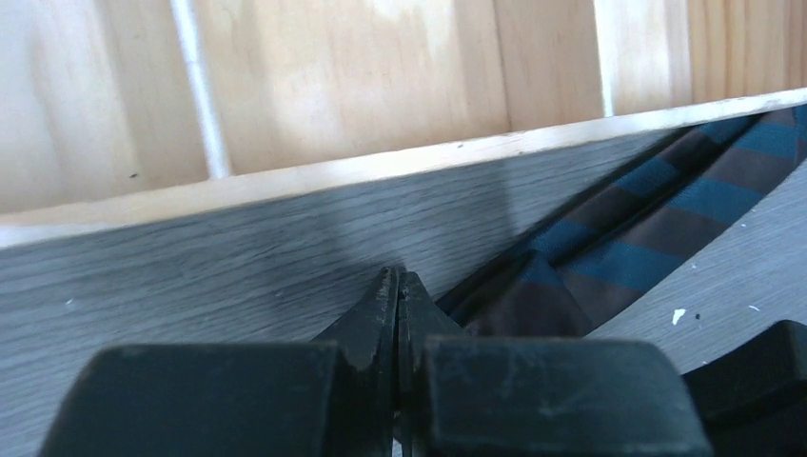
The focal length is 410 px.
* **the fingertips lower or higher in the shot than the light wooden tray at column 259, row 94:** Lower.
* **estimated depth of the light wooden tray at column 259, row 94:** 12.9 cm.
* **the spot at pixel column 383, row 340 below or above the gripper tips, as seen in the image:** Below.
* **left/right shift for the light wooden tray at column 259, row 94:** Left 4.3 cm.
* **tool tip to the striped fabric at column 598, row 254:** 9.0 cm.
